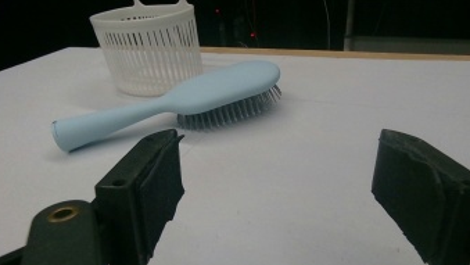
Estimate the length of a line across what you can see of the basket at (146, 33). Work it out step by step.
Physical size ≈ 12.2 cm
Edge pixels: (102, 52), (193, 17)
Size in the image = √((193 - 102)² + (52 - 17)²) = 97 px
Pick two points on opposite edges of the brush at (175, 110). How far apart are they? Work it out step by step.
Physical size ≈ 21.1 cm
Edge pixels: (59, 145), (278, 80)
Size in the image = √((278 - 59)² + (145 - 80)²) = 228 px
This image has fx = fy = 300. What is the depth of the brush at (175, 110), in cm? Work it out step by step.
Depth = focal length × physical size / size in the image = 300 × 21.1 / 228 = 27.8 cm
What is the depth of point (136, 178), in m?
0.071
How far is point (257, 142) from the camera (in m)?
0.270
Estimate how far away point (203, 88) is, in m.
0.288
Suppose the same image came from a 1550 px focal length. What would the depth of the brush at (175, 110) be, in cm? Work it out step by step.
Depth = focal length × physical size / size in the image = 1550 × 21.1 / 228 = 143.4 cm
